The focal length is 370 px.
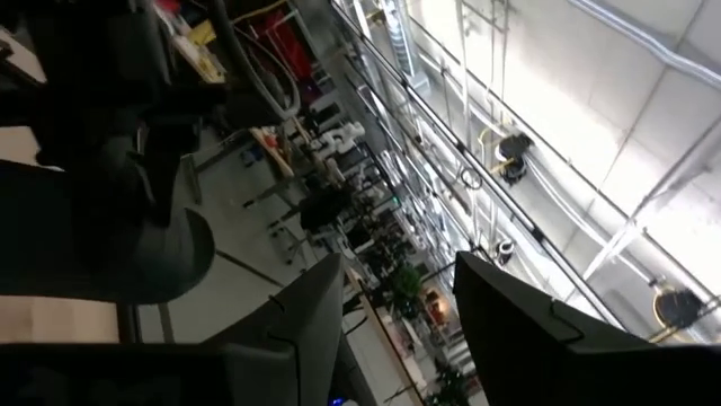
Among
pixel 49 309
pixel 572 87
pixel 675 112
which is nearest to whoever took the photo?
pixel 49 309

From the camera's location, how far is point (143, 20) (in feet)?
0.58

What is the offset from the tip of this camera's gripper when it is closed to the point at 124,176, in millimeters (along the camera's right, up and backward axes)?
(-152, 36, -106)

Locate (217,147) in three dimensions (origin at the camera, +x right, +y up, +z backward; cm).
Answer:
(-142.4, 58.4, -358.9)

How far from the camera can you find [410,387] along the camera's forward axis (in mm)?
2374

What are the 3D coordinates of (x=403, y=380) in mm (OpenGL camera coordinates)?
(278, -1156, -2404)

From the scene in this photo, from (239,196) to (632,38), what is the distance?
141.78 inches

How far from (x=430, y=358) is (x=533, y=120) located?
2.59 metres

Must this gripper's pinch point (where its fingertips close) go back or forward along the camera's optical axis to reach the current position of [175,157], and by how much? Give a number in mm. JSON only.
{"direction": "forward", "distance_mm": 104}

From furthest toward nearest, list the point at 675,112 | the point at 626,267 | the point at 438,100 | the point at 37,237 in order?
the point at 438,100
the point at 626,267
the point at 675,112
the point at 37,237

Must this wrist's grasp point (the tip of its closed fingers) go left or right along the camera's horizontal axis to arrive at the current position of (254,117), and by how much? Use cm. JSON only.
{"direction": "left", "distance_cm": 7.2}

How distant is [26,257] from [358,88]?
5.53 m

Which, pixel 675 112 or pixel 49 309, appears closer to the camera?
pixel 49 309

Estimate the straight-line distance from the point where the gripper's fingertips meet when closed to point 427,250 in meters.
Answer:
5.16

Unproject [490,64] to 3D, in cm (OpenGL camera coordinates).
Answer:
(137.6, 151.0, -386.8)

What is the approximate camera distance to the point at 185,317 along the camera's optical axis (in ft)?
6.78

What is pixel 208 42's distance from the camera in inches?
94.41

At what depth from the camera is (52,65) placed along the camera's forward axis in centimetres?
17.1

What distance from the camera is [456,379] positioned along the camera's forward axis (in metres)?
2.73

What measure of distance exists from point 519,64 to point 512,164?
1.25 m

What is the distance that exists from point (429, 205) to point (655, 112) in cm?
307.8

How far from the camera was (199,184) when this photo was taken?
3.17 meters

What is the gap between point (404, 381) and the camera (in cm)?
239.7

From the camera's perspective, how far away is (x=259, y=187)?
4.79m

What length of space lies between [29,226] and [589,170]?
156.50 inches

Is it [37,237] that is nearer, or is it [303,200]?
[37,237]

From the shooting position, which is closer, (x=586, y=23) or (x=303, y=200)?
(x=586, y=23)
